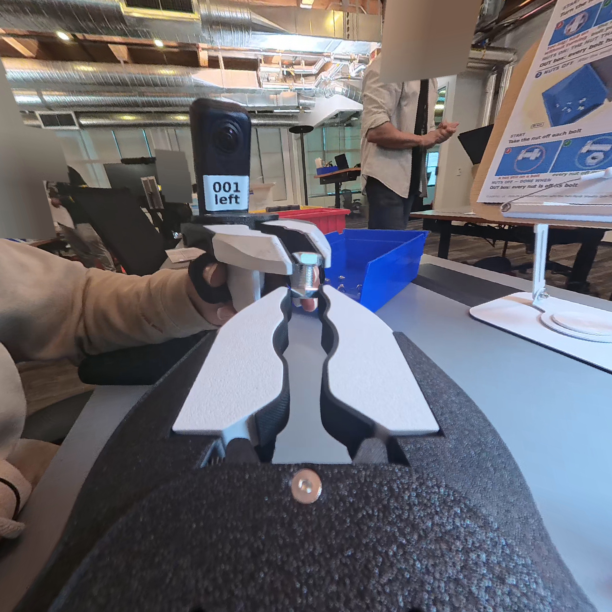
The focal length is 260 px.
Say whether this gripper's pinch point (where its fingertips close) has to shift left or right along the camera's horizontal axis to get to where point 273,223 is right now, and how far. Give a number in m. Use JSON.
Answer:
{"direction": "left", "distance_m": 0.023}

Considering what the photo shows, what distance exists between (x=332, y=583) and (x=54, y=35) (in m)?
5.56

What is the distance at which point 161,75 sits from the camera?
4.16 metres

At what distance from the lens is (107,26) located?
2.54 metres

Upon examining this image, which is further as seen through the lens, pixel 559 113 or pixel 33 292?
pixel 559 113

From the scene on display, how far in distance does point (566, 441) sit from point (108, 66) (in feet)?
20.16

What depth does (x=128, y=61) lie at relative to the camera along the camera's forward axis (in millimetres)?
4101

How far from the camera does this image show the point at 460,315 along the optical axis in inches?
16.15

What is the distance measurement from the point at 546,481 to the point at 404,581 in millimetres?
225

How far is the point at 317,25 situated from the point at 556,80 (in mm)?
4026

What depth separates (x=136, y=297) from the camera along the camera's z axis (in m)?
0.29

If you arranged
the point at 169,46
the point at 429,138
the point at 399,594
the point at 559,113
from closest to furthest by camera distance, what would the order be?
the point at 399,594 < the point at 559,113 < the point at 429,138 < the point at 169,46

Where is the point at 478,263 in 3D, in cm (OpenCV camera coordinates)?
(139.9, -34.2, 207.8)

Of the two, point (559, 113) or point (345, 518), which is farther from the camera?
point (559, 113)

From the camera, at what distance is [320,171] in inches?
153.70

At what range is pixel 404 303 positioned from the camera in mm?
467

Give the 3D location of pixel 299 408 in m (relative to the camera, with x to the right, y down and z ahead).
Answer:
(-0.007, 0.103, 0.259)

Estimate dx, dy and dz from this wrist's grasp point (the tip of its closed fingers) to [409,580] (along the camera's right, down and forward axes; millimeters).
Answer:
(16, 50, -105)

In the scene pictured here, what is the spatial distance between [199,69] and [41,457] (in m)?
6.00

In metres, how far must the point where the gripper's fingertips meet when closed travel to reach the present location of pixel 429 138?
1.60

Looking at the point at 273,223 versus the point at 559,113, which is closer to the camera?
the point at 273,223

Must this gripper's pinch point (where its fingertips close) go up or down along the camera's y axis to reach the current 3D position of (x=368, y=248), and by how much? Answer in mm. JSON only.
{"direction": "up", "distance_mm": 135}

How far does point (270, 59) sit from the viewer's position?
457.2 centimetres

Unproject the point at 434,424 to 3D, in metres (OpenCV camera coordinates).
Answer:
(0.032, 0.030, 0.064)

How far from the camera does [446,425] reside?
0.211 feet

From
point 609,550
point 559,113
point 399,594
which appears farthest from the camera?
point 559,113

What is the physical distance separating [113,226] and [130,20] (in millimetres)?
2950
